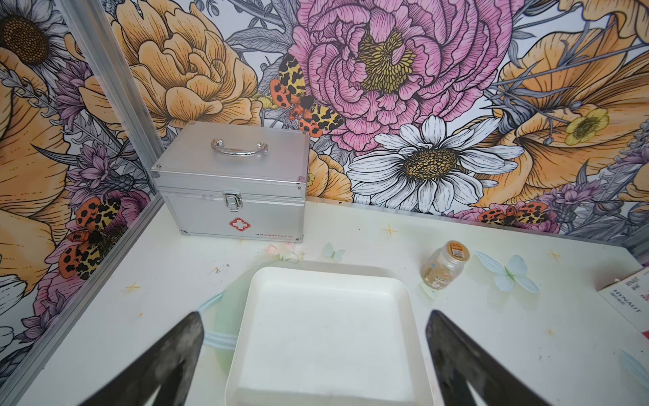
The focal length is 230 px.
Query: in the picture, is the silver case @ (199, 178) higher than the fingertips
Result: Yes.
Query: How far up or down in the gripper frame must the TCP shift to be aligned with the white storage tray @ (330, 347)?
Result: Down by 275 millimetres.
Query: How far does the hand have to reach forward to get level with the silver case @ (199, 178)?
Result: 284 millimetres.
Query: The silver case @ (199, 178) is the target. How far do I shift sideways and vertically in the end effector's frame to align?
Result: Left by 194 millimetres / down by 56 millimetres.
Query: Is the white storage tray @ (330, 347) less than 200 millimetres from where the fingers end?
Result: No.
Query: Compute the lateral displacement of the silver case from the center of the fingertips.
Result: Left by 194 millimetres.
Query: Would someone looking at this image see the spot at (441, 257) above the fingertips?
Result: Yes.
